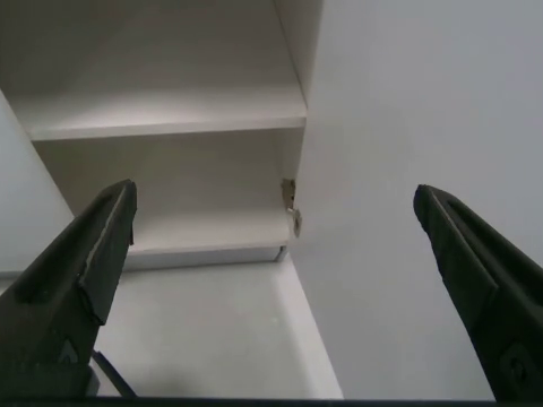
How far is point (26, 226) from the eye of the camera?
0.60 m

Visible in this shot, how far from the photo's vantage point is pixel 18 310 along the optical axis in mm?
76

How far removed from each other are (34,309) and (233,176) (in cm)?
72.1

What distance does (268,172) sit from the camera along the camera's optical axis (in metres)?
0.80

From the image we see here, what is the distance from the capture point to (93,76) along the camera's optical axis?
1.832 ft

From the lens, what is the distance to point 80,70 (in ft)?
1.85

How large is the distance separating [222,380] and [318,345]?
18.8cm

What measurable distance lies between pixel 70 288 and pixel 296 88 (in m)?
0.52

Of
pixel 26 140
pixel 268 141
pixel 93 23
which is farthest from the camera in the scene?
pixel 268 141

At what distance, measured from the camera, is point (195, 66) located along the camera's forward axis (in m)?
0.59

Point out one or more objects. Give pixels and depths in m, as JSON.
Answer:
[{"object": "open cupboard", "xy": [162, 124], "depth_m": 0.496}]

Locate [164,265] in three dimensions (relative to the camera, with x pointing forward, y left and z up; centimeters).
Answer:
(78.5, 23.1, -13.3)

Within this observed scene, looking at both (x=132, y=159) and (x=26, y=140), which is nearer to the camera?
(x=26, y=140)

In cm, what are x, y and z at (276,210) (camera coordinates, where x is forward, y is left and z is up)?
(74.7, -0.9, -1.4)

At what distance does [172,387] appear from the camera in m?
0.65

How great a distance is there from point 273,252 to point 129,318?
1.041 feet

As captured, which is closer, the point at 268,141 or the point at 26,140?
the point at 26,140

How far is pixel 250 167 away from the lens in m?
0.81
